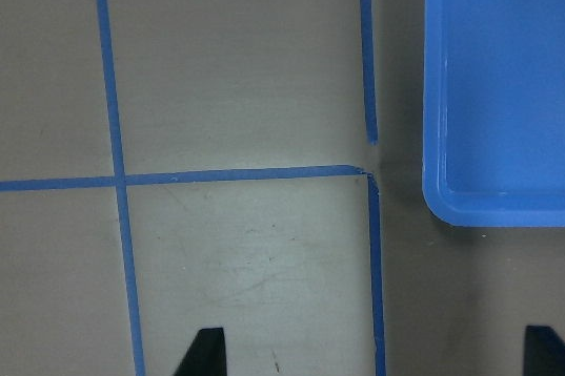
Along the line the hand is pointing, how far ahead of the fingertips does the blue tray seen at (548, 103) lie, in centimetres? About 29.6 cm.
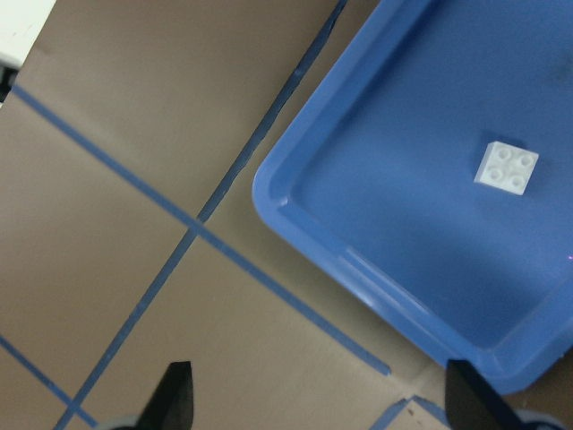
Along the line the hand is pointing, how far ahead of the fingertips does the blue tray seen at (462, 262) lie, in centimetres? About 18.1 cm.
